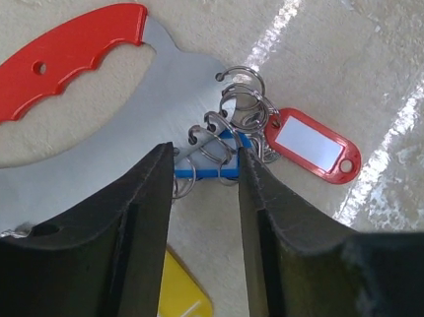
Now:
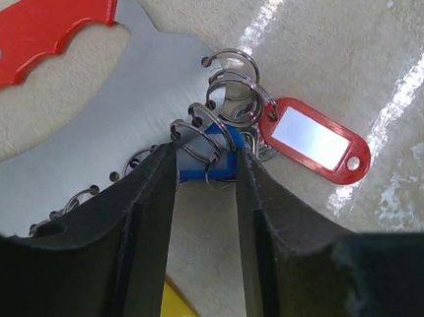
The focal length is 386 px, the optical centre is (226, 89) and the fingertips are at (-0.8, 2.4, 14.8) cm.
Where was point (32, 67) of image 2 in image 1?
[70, 80]
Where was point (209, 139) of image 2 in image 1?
[222, 143]
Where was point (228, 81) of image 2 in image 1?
[238, 93]
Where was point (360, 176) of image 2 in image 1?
[352, 177]
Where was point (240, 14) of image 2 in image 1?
[248, 36]
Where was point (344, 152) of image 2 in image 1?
[338, 155]
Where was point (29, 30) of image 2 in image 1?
[69, 48]
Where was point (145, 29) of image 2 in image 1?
[168, 48]
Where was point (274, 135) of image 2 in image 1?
[277, 140]
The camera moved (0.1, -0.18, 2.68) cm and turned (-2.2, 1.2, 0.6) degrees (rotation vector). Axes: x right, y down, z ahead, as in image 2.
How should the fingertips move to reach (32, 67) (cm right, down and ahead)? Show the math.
Match in image 1: (70, 80)
Lens distortion: small
Corrected for the turn = (70, 80) rotated by (2.2, -1.2, -0.6) degrees = (60, 67)
Disparity in x = 60 − 32 = 28 px
Pixels from centre = 60 − 226 = -166 px
Depth = (focal length × move right − pixels from centre × move ahead) ÷ disparity = (386 × 0.1 − (-166) × 2.68) ÷ 28 = (38.6 − (-444.88)) ÷ 28 = 483.48 ÷ 28 = 17.3 cm
Right of the camera = (x − centre x) × depth ÷ focal length = (32 − 226) × 17.3 ÷ 386 = -8.7 cm
Down from the camera = (y − centre y) × depth ÷ focal length = (67 − 89) × 17.3 ÷ 386 = -1.0 cm
Offset = (right, down, depth) − fingertips = (-8.7, -1.0, 17.3) − (-0.8, 2.4, 14.8) = (-7.9, -3.4, 2.5) cm
Would the fingertips close on that exact spot? no
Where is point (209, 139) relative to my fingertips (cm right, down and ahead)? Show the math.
Match in image 1: (222, 143)
Lens distortion: small
Corrected for the turn = (222, 143) rotated by (2.2, -1.2, -0.6) degrees = (214, 128)
Disparity in y = 128 − 139 = -11 px
Pixels from centre = 128 − 89 = 39 px
Depth = (focal length × move down − pixels from centre × move ahead) ÷ disparity = (386 × (-0.18) − 39 × 2.68) ÷ (-11) = (-69.48 − 104.52) ÷ (-11) = -174 ÷ (-11) = 15.8 cm
Right of the camera = (x − centre x) × depth ÷ focal length = (209 − 226) × 15.8 ÷ 386 = -0.7 cm
Down from the camera = (y − centre y) × depth ÷ focal length = (139 − 89) × 15.8 ÷ 386 = 2.0 cm
Offset = (right, down, depth) − fingertips = (-0.7, 2.0, 15.8) − (-0.8, 2.4, 14.8) = (0.1, -0.4, 1.0) cm
Would the fingertips close on that exact spot? maybe
